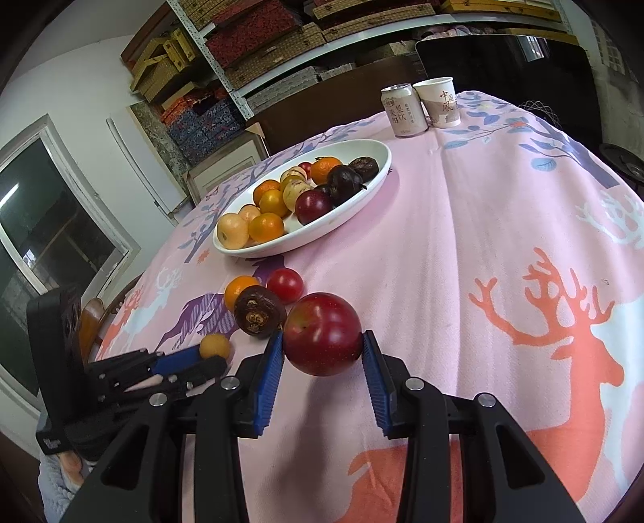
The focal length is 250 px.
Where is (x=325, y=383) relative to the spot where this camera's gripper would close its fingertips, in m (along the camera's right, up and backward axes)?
(0.000, -0.031, -0.014)

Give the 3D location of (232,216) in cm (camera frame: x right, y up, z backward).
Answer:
(-10.2, 6.5, -26.0)

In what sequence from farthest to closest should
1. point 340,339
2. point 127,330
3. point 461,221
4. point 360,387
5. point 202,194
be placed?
point 202,194 → point 127,330 → point 461,221 → point 360,387 → point 340,339

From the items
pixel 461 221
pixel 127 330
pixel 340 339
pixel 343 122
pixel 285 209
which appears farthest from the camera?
pixel 343 122

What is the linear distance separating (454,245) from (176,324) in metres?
0.32

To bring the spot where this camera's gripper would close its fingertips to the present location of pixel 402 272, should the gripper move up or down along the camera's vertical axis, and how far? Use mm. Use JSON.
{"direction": "up", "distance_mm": 38}

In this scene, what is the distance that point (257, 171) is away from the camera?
58.1 centimetres

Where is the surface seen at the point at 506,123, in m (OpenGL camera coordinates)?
(0.267, 0.220, -0.236)

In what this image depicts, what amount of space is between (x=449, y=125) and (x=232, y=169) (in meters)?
1.24

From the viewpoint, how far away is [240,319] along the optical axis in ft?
0.60

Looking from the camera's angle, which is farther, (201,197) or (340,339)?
(201,197)

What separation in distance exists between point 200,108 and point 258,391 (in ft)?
5.73

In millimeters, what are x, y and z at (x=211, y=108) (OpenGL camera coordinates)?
(-676, 1002, -1131)

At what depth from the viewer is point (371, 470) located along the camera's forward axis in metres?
0.09

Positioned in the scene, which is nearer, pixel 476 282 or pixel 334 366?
pixel 334 366

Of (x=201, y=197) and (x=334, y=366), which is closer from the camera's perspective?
(x=334, y=366)

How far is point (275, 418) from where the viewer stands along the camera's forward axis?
14.0 cm

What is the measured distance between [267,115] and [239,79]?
0.27 metres

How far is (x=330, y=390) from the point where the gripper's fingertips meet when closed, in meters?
0.04

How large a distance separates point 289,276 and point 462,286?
13.1 cm

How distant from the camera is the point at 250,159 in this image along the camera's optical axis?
3.916 feet

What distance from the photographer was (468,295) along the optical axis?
13.6 cm

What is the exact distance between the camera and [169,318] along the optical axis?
0.979 feet

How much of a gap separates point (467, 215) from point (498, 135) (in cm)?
18.0

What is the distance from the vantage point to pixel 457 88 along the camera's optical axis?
0.69 meters

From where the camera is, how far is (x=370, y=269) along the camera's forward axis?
0.20 meters

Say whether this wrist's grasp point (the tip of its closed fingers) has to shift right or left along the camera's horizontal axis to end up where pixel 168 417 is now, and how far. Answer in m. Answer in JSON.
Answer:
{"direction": "left", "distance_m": 0.049}
